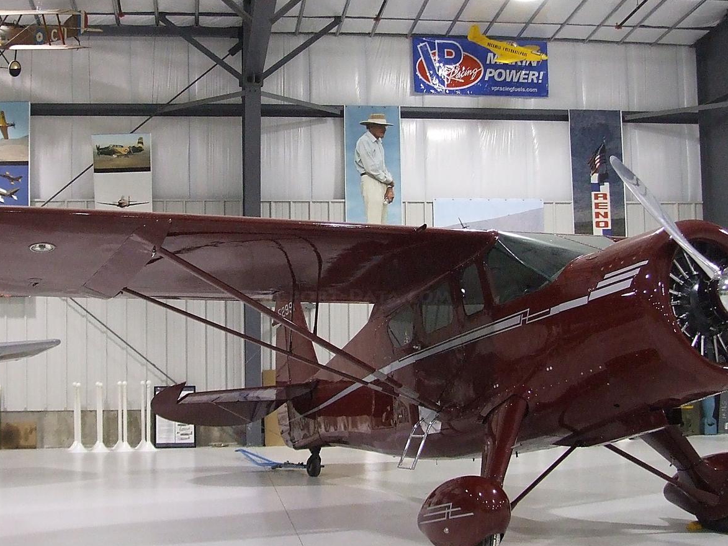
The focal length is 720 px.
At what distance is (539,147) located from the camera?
15736mm

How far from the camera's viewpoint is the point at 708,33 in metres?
15.8

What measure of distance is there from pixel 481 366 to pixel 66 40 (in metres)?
10.9

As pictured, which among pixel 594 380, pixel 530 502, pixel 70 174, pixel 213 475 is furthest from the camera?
pixel 70 174

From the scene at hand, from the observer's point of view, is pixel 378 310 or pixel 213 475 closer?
pixel 378 310

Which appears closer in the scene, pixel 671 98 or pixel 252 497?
pixel 252 497

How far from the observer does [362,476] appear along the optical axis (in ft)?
28.1

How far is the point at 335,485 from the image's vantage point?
25.8 feet

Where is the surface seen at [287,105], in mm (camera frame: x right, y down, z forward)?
(-1579, -3428, 14931)

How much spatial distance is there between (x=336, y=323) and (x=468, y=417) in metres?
9.74

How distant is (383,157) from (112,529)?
424 inches

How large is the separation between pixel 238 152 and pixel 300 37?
2711mm

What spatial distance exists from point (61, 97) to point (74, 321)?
14.8 feet

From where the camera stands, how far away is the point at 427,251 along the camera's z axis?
5373 millimetres

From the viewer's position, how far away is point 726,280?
3.61m

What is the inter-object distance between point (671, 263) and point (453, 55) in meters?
12.3

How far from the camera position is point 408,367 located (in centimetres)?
587

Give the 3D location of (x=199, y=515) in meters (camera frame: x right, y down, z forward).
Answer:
(-1.37, 2.02, 5.94)

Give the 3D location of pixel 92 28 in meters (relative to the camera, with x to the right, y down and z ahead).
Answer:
(-4.76, -4.28, 12.76)

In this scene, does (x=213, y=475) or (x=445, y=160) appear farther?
(x=445, y=160)

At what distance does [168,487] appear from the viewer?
7.79 metres

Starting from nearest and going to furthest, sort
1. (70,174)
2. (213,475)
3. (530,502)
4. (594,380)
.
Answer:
(594,380), (530,502), (213,475), (70,174)

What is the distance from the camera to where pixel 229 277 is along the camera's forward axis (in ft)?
20.4
